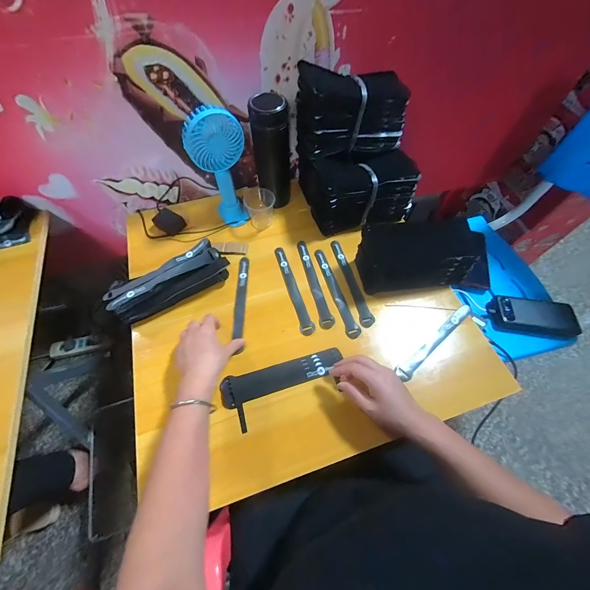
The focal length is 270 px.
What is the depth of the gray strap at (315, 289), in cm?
52.9
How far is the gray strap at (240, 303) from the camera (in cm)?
52.5
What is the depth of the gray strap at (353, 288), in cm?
53.2
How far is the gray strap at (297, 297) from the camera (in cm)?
52.6
